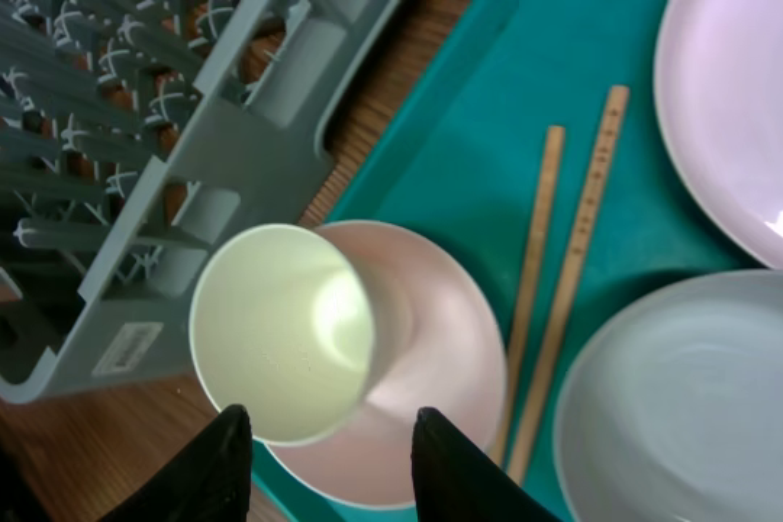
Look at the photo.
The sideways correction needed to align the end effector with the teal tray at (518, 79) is 3.4 inches to the right.
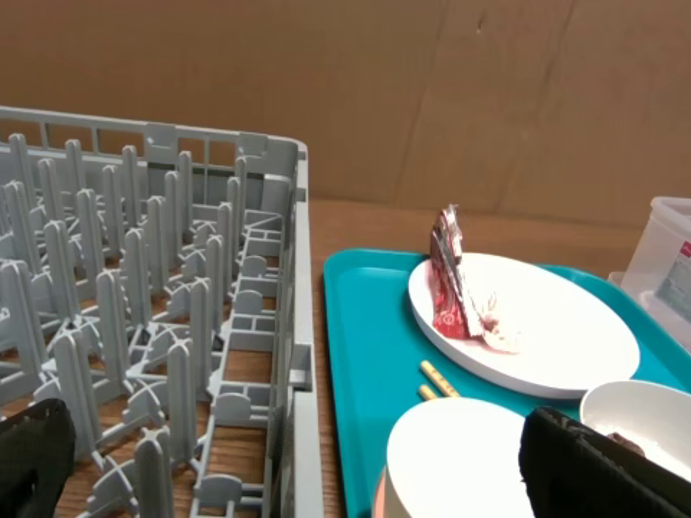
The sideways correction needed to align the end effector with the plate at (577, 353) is 9.0 inches to the right.
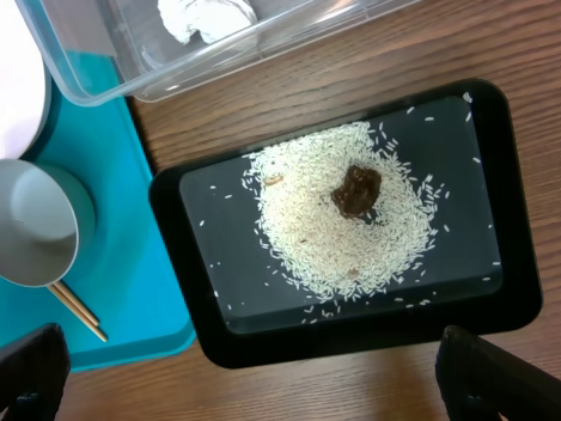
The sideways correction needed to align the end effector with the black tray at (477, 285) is 7.4 inches to the right.
